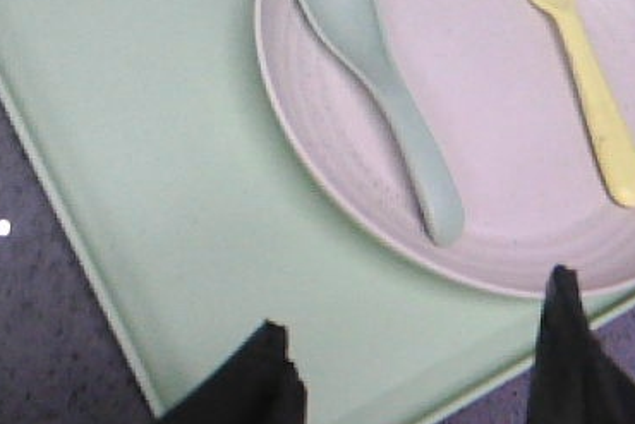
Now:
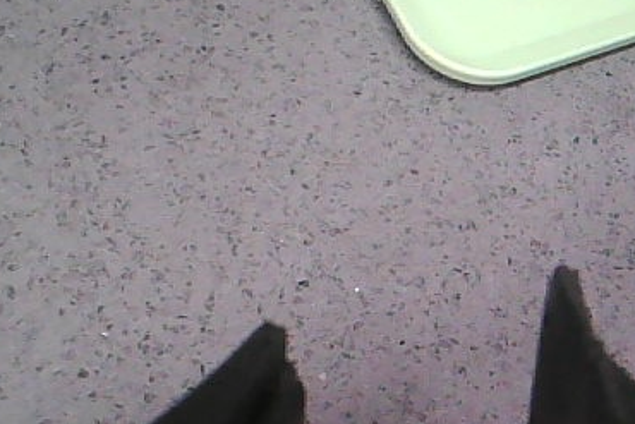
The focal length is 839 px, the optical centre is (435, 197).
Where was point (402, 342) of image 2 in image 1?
out of view
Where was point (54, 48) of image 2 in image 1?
out of view
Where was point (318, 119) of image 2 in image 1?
out of view
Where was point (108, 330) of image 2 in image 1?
out of view
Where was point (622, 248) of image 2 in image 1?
out of view
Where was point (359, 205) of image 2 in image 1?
out of view
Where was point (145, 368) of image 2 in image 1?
out of view
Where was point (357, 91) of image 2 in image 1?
out of view
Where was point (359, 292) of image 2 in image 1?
out of view
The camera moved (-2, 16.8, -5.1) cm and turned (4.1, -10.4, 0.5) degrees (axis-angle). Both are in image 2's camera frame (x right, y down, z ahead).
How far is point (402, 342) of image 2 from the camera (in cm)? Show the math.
In image 1: out of view, so can't triangulate
Depth ≈ 28.3 cm
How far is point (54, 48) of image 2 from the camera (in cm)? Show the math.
In image 1: out of view, so can't triangulate
Depth ≈ 30.8 cm
